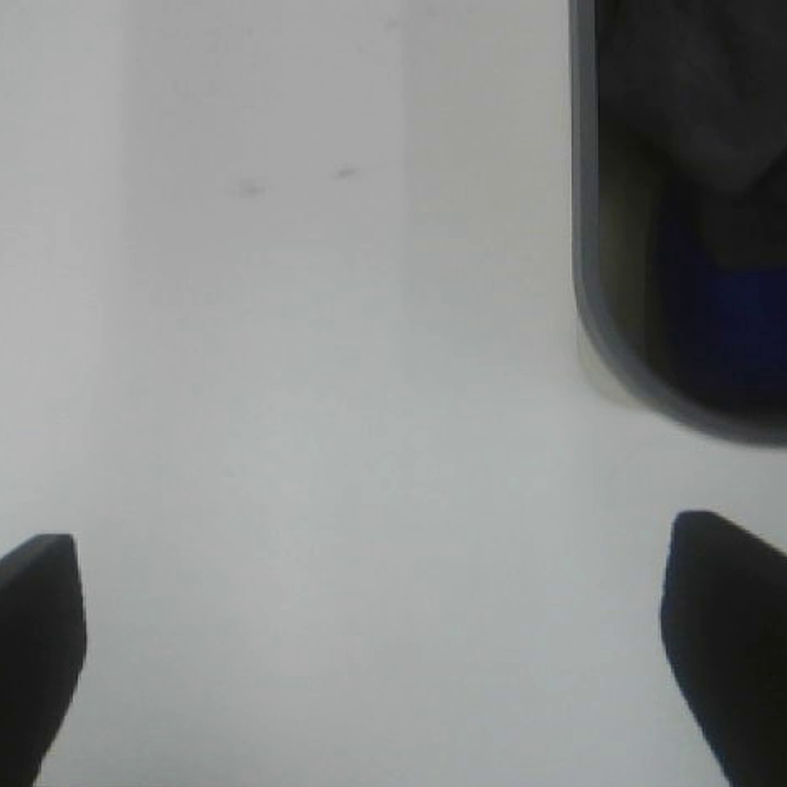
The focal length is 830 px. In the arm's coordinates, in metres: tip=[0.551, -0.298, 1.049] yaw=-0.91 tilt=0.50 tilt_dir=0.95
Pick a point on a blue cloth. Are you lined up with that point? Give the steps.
Blue cloth: pixel (777, 313)
Going straight down, the gripper lands at: (439, 497)
Error right in the picture ≈ 0.157 m
Error up in the picture ≈ 0.087 m
Picture right, in the arm's axes = (cos(yaw), sin(yaw)) = (cos(-0.91), sin(-0.91)) = (0.614, -0.790)
Picture up, in the arm's axes = (-sin(yaw), cos(yaw)) = (0.790, 0.614)
Move = error right · picture right + error up · picture up = 0.157 · (0.614, -0.790) + 0.087 · (0.790, 0.614) = (0.165, -0.071) m
Goal = tip + move = (0.551, -0.298) + (0.165, -0.071) = (0.716, -0.369) m
Distance to move = √(0.165² + (-0.071)²) = 0.180 m
Lined up (within 0.02 m)? 0.180 ≥ 0.02, so no
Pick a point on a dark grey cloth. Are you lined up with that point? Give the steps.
Dark grey cloth: pixel (733, 83)
Going straight down, the gripper lands at: (439, 497)
Error right in the picture ≈ 0.137 m
Error up in the picture ≈ 0.190 m
Picture right, in the arm's axes = (cos(yaw), sin(yaw)) = (cos(-0.91), sin(-0.91)) = (0.614, -0.790)
Picture up, in the arm's axes = (-sin(yaw), cos(yaw)) = (0.790, 0.614)
Move = error right · picture right + error up · picture up = 0.137 · (0.614, -0.790) + 0.190 · (0.790, 0.614) = (0.234, 0.008) m
Goal = tip + move = (0.551, -0.298) + (0.234, 0.008) = (0.785, -0.290) m
Distance to move = √(0.234² + 0.008²) = 0.234 m
Lined up (within 0.02 m)? 0.234 ≥ 0.02, so no
